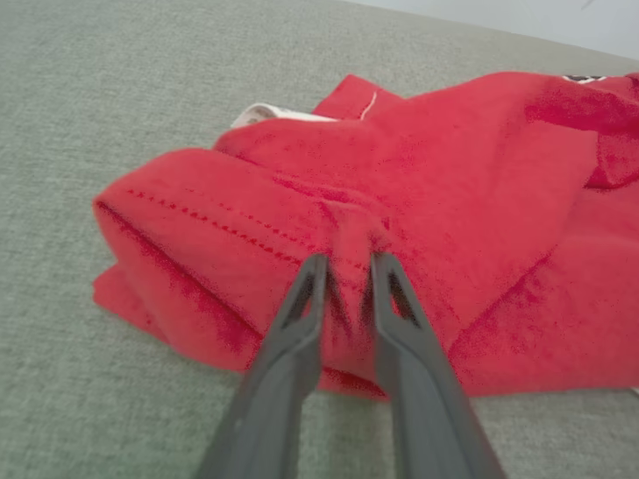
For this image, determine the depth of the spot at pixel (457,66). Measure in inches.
8.8 inches.
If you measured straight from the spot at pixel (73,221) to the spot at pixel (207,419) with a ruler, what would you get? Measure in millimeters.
71 millimeters or so.
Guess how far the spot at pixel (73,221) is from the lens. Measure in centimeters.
12.8 centimeters or so.
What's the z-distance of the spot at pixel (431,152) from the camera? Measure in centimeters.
It's roughly 12.9 centimeters from the lens.
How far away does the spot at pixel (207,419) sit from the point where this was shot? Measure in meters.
Its depth is about 0.101 meters.
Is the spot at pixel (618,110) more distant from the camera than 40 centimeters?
no
